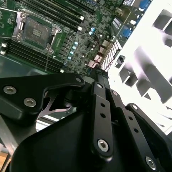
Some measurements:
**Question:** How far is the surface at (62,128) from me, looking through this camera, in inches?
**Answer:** roughly 2.8 inches

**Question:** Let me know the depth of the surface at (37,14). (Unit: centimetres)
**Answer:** roughly 30.8 centimetres

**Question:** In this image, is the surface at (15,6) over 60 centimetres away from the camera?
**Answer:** no

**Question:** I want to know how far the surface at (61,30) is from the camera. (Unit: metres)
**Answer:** roughly 0.325 metres

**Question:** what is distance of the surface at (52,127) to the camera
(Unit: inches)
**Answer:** roughly 2.7 inches

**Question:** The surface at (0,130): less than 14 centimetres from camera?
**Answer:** yes

